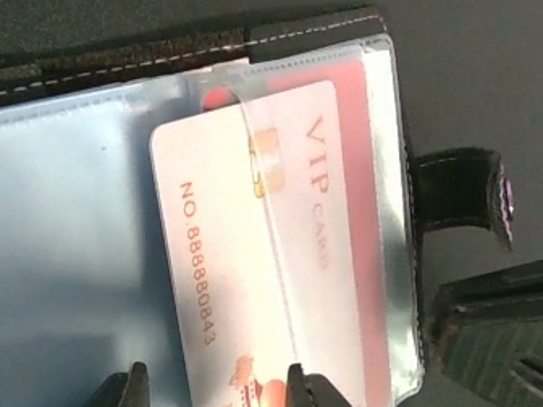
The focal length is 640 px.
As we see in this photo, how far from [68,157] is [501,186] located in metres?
0.103

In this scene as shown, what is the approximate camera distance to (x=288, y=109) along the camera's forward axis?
12.2cm

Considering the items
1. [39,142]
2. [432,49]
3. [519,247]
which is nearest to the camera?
[39,142]

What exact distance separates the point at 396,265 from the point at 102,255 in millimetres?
92

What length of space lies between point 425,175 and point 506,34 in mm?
88

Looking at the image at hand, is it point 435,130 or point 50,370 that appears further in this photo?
point 435,130

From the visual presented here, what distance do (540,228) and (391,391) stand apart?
0.132 metres

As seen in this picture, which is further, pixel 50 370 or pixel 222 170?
pixel 222 170

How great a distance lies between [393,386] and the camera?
16.3cm

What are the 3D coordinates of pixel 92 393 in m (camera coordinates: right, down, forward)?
(-0.025, 0.027, 0.088)

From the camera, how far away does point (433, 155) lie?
17.0 centimetres

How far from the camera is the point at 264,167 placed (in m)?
0.116

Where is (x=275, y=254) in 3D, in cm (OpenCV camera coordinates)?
(0.1, 0.9, 12.0)

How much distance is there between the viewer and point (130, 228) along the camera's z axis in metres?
0.091

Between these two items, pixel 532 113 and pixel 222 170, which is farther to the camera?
pixel 532 113

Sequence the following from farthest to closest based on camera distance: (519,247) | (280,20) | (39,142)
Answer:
1. (519,247)
2. (280,20)
3. (39,142)

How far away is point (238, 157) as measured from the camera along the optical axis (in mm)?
110

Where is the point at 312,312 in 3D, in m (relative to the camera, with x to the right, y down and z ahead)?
(0.008, 0.022, 0.131)

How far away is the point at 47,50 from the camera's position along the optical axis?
0.090 metres

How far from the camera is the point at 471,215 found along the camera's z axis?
0.521ft

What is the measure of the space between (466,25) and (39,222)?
161 millimetres

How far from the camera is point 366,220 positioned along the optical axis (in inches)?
5.76
